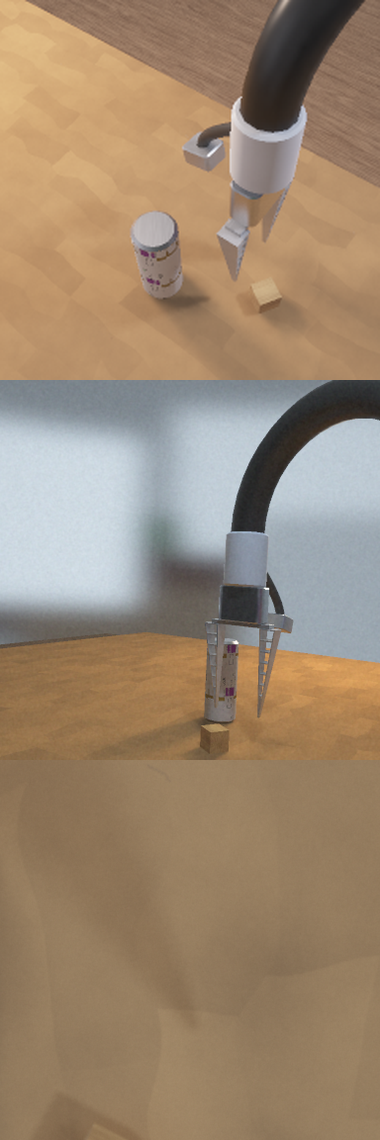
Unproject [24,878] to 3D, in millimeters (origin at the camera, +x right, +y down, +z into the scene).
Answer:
(-54, -23, 157)

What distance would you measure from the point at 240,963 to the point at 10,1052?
0.287ft

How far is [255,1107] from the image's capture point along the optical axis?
0.173 meters

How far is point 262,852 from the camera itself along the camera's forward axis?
0.153 m

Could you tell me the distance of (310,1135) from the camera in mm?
175

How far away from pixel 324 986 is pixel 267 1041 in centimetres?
2.7

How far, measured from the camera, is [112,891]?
0.515 ft

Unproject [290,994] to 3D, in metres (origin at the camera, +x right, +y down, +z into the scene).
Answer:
(0.034, 0.015, 0.163)

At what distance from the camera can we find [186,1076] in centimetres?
17.1

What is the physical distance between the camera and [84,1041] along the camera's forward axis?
0.169 m

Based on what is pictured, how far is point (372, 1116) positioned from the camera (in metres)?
0.172

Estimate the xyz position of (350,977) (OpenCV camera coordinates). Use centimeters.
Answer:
(5.3, 0.9, 16.1)

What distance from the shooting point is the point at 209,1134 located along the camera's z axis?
176 millimetres

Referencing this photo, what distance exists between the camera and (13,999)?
0.167 metres
